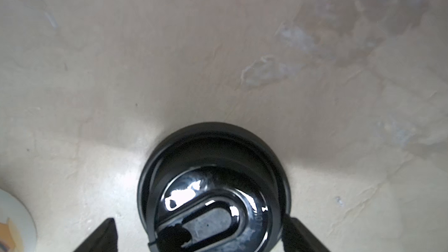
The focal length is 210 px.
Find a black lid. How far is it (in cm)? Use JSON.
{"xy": [214, 187], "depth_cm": 11.1}
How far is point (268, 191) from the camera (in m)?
0.112
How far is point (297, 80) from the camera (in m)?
0.114
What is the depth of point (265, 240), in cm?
11.7
